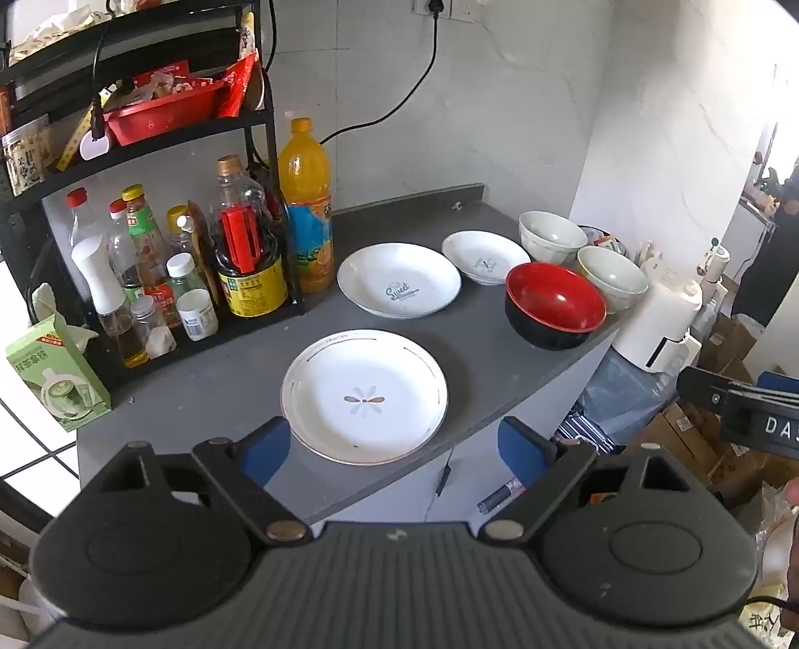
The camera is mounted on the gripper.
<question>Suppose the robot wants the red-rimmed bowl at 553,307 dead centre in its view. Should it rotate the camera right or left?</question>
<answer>right</answer>
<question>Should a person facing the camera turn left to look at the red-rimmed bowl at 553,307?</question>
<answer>yes</answer>
